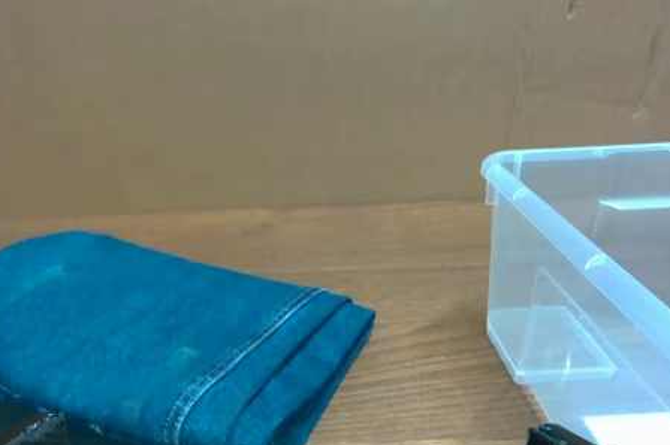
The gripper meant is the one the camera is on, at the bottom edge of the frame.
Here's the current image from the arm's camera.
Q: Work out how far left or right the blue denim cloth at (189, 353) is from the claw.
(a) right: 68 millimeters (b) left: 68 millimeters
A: (b)
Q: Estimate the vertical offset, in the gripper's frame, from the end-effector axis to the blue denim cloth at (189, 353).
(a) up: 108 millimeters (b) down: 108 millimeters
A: (b)
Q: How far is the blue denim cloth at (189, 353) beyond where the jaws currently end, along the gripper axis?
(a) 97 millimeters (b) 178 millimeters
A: (b)
